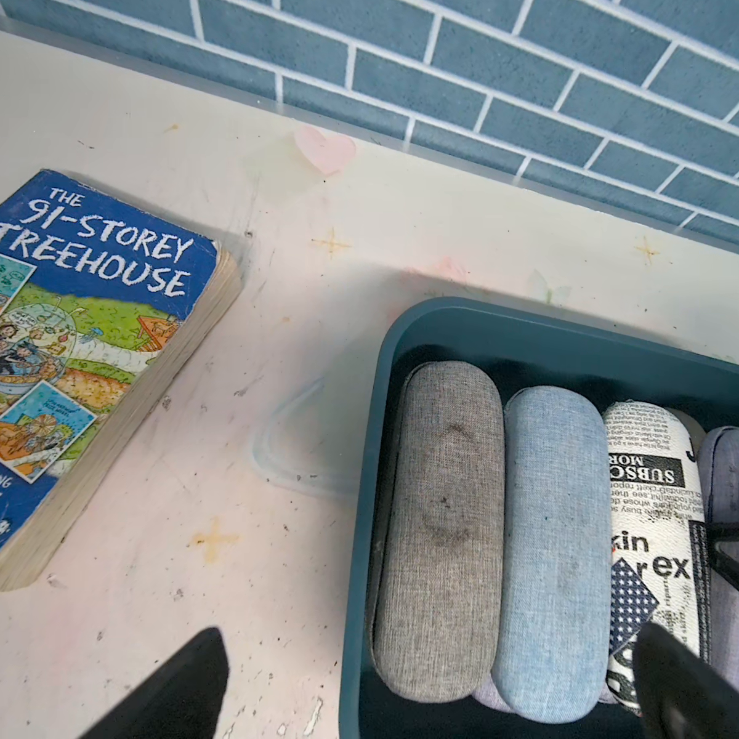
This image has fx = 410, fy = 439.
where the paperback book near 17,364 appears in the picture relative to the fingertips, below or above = Above.
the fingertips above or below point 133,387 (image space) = Below.
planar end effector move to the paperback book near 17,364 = 22 cm left; 0 cm up.
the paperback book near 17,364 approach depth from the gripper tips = 14 cm.
